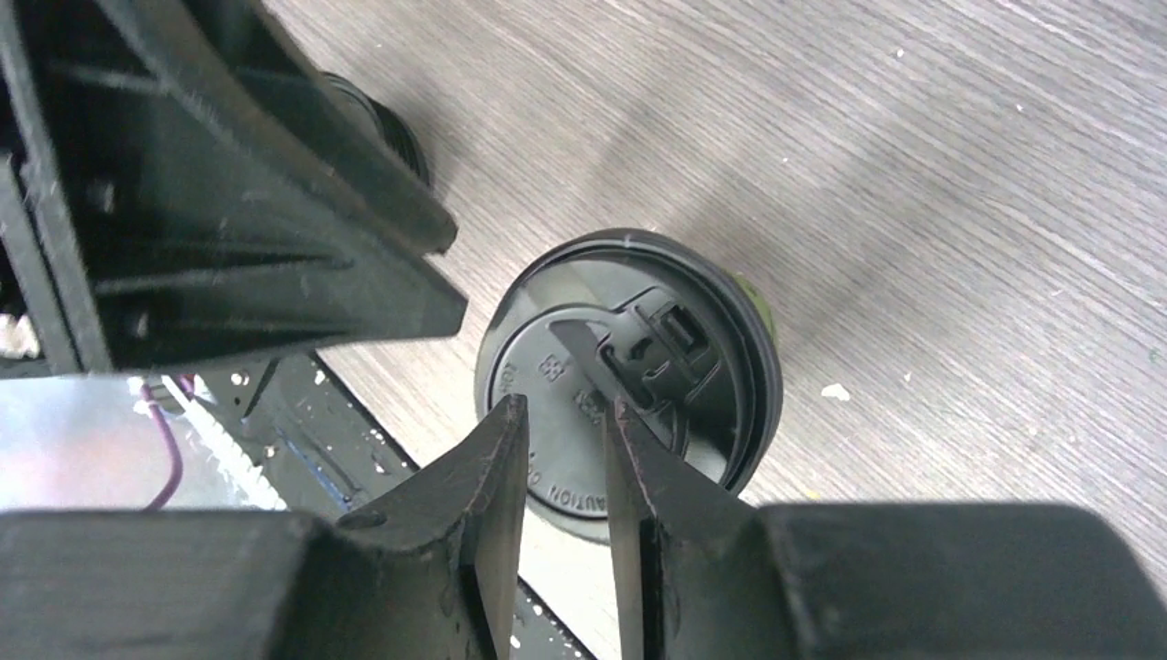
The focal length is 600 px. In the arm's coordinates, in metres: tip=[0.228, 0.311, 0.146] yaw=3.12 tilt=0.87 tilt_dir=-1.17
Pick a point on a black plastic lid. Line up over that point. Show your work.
Black plastic lid: at (625, 322)
Where the gripper would land: (586, 399)
Error right in the image: about 0.012 m
Error up in the image: about 0.021 m
Image right, in the arm's axes = (cos(yaw), sin(yaw)) = (cos(3.12), sin(3.12)) = (-1.000, 0.022)
Image up, in the arm's axes = (-sin(yaw), cos(yaw)) = (-0.022, -1.000)
Move = error right * image right + error up * image up = 0.012 * (-1.000, 0.022) + 0.021 * (-0.022, -1.000) = (-0.012, -0.021) m
New position = tip + move = (0.228, 0.311) + (-0.012, -0.021) = (0.216, 0.290) m
Distance to move = sqrt((-0.012)^2 + (-0.021)^2) = 0.024 m
Already lined up (within 0.02 m)? 0.024 >= 0.02, so no
